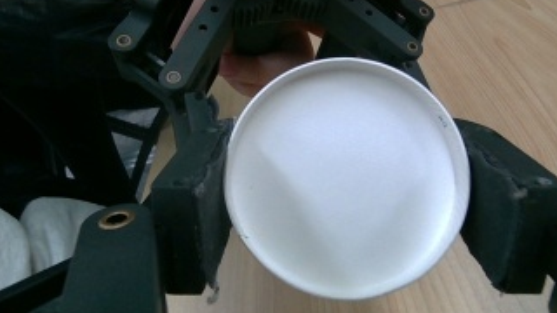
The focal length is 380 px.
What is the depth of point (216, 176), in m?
0.076
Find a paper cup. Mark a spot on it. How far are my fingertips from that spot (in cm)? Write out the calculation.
Where the fingertips would meet: at (339, 148), depth: about 11.2 cm
Paper cup: at (347, 167), depth: about 8.2 cm
Forward = object depth - fingertip depth = 8.2 - 11.2 = -3.0 cm
Right of the fingertips: about -0.1 cm
Down from the fingertips: about 0.2 cm
Straight-line distance = sqrt(forward^2 + right^2 + down^2) = sqrt((-3.0)^2 + (-0.1)^2 + 0.2^2) = 3.0 cm
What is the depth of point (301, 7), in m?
0.163
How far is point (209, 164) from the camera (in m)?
0.074
